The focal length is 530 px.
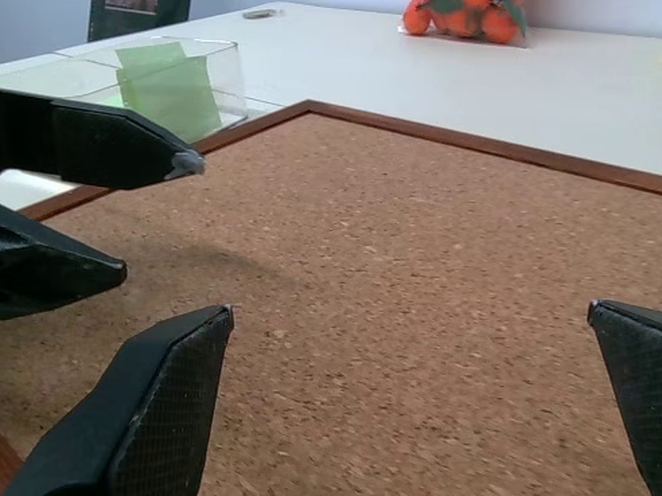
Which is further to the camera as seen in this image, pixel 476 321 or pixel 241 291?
pixel 241 291

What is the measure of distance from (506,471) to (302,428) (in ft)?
0.183

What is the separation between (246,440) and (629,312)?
10.4cm

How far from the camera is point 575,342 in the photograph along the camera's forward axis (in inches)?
6.48

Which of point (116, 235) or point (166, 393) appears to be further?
point (116, 235)

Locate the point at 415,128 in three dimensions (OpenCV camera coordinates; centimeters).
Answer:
(5.5, -7.7, 34.1)

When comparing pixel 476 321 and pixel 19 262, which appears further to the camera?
pixel 476 321

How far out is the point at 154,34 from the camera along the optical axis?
0.794m

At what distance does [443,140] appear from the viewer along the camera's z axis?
32.1 cm

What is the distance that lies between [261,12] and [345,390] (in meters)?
0.824

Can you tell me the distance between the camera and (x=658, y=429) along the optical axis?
0.073 metres

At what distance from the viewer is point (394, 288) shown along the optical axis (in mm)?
198

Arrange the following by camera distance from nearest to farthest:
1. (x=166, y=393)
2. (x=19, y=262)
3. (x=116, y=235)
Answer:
(x=166, y=393), (x=19, y=262), (x=116, y=235)

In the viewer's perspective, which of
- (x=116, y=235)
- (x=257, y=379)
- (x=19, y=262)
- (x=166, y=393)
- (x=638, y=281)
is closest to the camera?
(x=166, y=393)

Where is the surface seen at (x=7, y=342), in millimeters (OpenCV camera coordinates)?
(-117, 34, 195)

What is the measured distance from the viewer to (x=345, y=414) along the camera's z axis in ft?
0.488

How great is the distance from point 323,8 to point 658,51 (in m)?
0.532

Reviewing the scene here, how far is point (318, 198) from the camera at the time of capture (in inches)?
10.61

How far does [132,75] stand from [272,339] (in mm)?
242

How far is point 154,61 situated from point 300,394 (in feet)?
0.920

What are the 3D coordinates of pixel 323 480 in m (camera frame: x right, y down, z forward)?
(-0.002, 0.059, 0.131)

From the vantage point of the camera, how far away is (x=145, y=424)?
6.5 cm

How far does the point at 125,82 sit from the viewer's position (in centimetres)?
34.3
